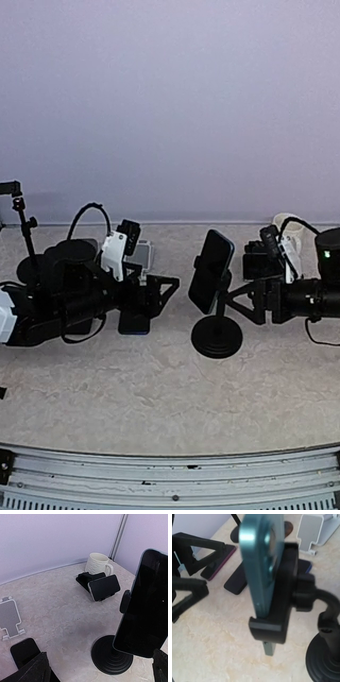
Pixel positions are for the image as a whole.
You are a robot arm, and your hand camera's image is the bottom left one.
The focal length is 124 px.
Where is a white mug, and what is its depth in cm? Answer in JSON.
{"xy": [98, 565], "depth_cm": 51.2}
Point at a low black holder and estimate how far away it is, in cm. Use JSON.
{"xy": [86, 577], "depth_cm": 49.9}
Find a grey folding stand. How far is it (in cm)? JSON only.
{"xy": [9, 617], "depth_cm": 25.8}
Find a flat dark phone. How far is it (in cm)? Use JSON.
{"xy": [23, 652], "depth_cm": 23.6}
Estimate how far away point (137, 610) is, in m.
0.15
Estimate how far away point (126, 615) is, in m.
0.15
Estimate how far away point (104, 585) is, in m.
0.45
